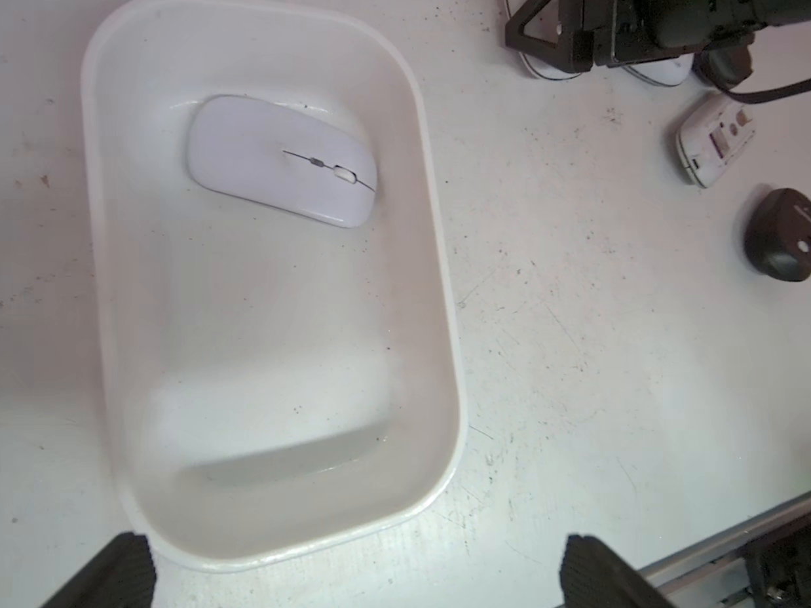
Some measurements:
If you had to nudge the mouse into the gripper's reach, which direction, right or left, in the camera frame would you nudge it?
right
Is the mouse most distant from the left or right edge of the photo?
right
